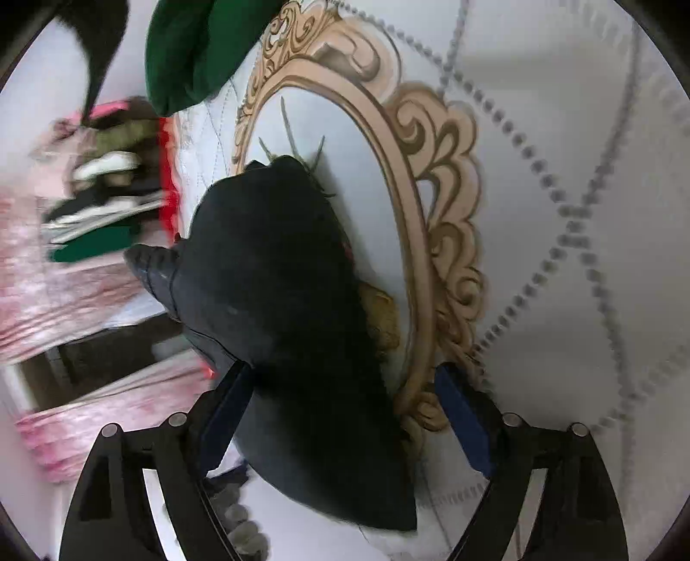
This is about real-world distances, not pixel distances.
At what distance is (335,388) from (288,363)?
22 mm

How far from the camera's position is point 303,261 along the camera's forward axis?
0.11 metres

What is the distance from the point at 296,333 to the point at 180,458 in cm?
6.5

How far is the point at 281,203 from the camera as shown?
0.352 feet

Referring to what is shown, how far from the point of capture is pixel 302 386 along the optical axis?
10.3 centimetres

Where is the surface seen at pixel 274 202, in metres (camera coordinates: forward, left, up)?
(0.107, 0.028, 0.039)

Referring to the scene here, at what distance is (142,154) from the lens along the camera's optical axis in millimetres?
1003

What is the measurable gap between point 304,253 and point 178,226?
53.2 cm

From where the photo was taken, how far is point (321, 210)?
0.360 ft

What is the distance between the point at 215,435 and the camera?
0.07 m

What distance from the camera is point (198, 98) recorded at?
0.19 meters

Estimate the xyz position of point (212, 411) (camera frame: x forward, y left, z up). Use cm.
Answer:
(7.2, 4.1, -3.8)

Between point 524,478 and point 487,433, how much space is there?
20mm

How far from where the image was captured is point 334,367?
10.6cm

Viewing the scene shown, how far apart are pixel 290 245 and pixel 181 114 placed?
499 millimetres

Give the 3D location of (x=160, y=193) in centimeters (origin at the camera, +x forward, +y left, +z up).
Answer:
(117.4, 101.7, 56.8)

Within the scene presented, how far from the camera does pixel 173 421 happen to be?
0.208 ft
